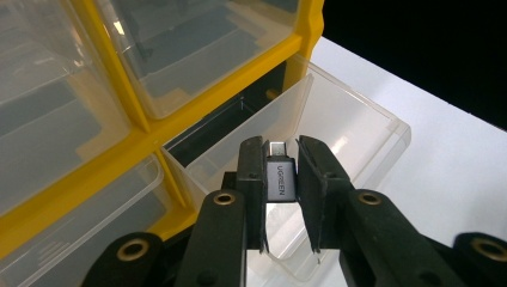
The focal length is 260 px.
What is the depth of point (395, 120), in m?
0.16
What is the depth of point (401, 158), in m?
0.27
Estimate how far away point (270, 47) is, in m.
0.17
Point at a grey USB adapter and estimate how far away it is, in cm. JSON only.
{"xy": [280, 164], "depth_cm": 9.2}
